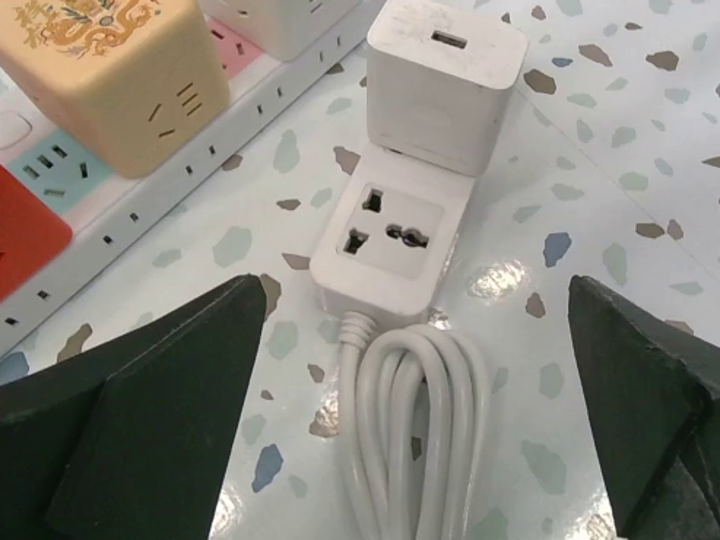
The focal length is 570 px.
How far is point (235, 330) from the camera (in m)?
0.127
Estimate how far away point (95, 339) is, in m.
0.221
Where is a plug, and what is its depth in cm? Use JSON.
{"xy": [444, 81], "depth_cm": 19.4}
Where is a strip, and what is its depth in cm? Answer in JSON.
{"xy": [395, 231], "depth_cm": 22.8}
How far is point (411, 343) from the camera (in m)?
0.202
